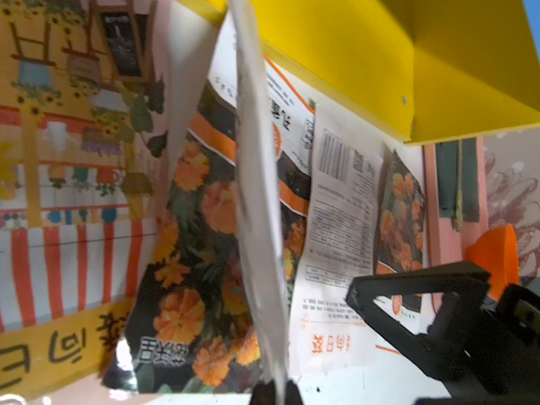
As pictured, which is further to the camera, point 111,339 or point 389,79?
point 389,79

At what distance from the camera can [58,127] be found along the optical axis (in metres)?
0.130

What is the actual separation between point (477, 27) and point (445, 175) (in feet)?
0.603

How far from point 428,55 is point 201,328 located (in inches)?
14.09

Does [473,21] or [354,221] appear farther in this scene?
[473,21]

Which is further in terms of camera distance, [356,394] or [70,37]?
[356,394]

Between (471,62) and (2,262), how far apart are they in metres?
0.398

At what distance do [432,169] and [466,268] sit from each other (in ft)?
0.835

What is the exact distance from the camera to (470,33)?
35.2cm

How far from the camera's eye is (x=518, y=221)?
65.4 cm

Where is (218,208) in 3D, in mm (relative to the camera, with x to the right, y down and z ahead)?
(-26, 3, 183)

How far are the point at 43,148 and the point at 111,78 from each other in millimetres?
40

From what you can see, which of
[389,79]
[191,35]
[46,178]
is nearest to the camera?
[46,178]

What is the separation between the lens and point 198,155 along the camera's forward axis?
172mm

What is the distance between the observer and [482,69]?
0.343 meters

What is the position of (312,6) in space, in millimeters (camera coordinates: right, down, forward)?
(30, -131, 251)

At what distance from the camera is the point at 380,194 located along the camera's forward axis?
1.089ft

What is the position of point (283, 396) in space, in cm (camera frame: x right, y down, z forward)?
(0.3, 4.4, 8.7)

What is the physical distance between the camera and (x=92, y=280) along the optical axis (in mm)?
137

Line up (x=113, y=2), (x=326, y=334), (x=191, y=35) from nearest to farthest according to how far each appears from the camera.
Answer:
(x=113, y=2)
(x=191, y=35)
(x=326, y=334)

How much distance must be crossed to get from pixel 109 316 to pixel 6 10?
4.24 inches

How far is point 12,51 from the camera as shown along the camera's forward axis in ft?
0.397

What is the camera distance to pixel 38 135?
0.411 feet
